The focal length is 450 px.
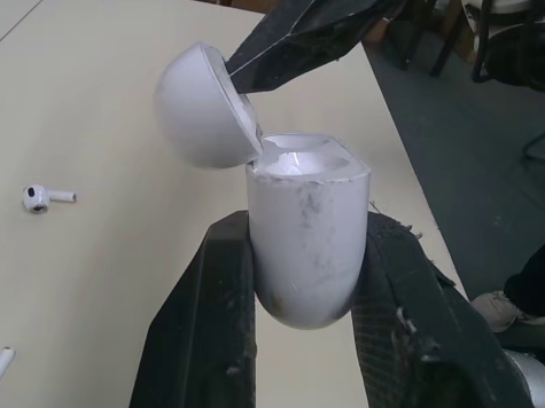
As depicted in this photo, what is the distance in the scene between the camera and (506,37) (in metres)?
0.286

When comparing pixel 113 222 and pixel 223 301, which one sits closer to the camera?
pixel 223 301

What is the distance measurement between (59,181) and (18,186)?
0.080 feet

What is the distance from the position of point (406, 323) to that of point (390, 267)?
1.1 centimetres

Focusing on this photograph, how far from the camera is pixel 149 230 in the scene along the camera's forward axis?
28.7 centimetres

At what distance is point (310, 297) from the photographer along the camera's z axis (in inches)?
2.96

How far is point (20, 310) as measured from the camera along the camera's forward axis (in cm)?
23.1

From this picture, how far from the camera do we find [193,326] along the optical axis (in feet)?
0.212

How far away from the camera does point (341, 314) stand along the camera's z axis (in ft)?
0.261

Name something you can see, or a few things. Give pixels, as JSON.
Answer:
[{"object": "floor", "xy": [481, 197]}]

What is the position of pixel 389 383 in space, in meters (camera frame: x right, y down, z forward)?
(0.017, 0.026, 0.067)

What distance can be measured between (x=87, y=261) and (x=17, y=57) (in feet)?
0.832

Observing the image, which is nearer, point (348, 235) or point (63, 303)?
point (348, 235)

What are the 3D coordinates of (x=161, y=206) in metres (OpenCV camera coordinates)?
(-0.076, 0.002, 0.304)

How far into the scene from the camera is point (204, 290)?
68 millimetres

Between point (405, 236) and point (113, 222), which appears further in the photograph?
point (113, 222)

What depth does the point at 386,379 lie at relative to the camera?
68 mm

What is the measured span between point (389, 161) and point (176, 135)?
1.172ft
